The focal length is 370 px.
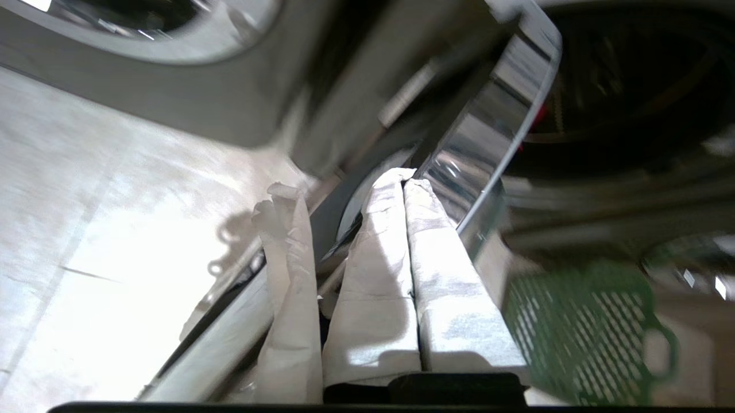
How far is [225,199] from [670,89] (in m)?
0.851

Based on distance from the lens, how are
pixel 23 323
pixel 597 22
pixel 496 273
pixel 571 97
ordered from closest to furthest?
pixel 597 22, pixel 571 97, pixel 23 323, pixel 496 273

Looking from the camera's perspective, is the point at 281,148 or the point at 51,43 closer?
the point at 51,43

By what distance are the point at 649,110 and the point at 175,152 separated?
0.916 m

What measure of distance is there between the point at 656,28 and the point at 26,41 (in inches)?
36.74

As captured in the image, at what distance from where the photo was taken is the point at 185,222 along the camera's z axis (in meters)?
0.872

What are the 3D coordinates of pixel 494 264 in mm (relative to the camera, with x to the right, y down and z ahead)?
(411, 170, 1155)

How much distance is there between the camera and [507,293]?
1.128 meters

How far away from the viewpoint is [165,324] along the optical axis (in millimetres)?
834

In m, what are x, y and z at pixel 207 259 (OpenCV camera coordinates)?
(-0.358, 0.116, 0.877)

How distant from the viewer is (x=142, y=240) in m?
0.839

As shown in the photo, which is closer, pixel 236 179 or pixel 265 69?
pixel 265 69

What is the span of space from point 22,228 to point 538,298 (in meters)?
1.217

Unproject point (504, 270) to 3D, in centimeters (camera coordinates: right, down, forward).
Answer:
(44.4, 18.9, 116.2)

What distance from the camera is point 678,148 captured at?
58.5 cm

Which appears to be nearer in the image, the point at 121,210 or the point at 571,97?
the point at 571,97

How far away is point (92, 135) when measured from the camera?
0.834m

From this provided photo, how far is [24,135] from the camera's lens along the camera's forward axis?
2.604 ft

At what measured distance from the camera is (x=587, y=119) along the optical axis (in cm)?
57.4

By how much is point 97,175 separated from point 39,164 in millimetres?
104

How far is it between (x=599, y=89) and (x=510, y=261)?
0.753 m

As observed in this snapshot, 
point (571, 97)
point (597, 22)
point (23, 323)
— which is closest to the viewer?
point (597, 22)

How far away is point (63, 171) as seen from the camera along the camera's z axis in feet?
2.652
